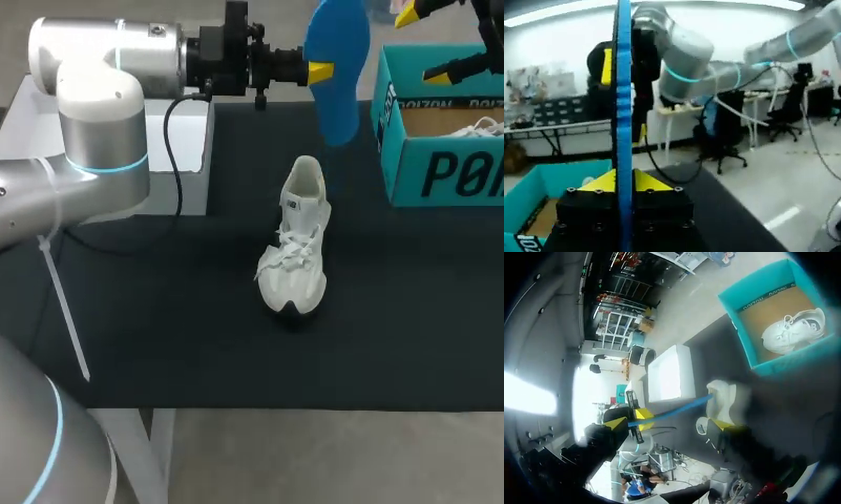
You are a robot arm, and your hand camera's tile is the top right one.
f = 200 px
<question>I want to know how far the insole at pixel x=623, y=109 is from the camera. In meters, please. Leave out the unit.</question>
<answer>0.087</answer>
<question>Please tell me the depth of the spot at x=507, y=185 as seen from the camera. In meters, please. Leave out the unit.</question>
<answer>1.980</answer>
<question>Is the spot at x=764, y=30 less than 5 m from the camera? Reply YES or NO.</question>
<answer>YES.</answer>
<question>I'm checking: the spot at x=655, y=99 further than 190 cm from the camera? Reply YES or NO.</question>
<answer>YES.</answer>
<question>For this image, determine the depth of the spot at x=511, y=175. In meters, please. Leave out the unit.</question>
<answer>2.287</answer>
